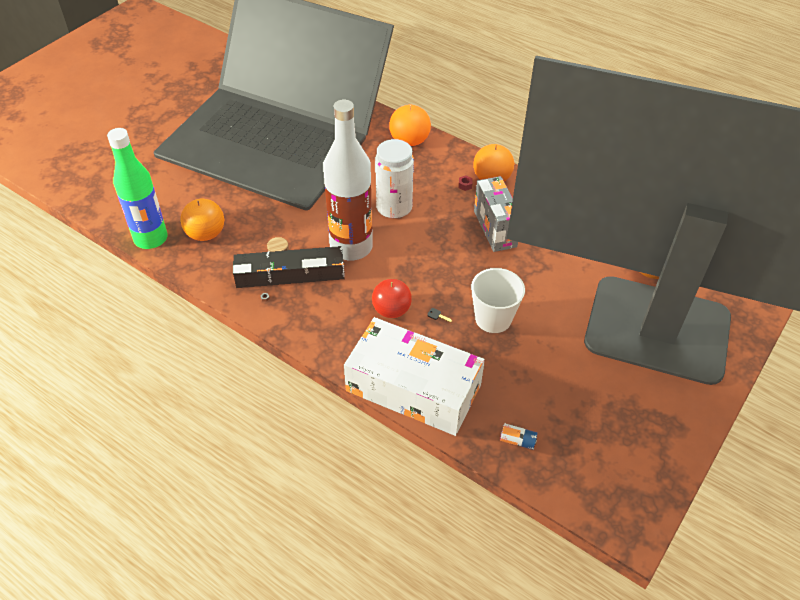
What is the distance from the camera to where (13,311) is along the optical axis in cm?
212.8

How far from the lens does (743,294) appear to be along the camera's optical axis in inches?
47.99

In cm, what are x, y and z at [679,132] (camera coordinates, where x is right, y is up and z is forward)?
(35.9, 21.5, 105.4)

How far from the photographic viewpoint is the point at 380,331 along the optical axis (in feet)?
4.088

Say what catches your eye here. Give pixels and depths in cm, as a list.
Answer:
- cup [496, 294]: 135.2 cm

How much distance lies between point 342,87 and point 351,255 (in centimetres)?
40.5

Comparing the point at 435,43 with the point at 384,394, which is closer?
the point at 384,394

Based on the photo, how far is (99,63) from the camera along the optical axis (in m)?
1.806

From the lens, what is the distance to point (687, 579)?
1.688 metres

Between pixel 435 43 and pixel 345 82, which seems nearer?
pixel 345 82

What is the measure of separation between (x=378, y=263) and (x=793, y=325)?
1.264 m

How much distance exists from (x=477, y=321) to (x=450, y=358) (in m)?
0.142

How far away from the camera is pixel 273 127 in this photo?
1.648m

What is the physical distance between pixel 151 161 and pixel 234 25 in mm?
341

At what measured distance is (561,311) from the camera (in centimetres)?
136.5

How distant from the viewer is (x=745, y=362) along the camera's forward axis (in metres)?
1.301

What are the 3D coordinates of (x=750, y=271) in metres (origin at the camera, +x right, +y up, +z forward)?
(0.506, 0.041, 1.183)

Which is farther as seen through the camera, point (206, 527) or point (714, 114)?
point (206, 527)
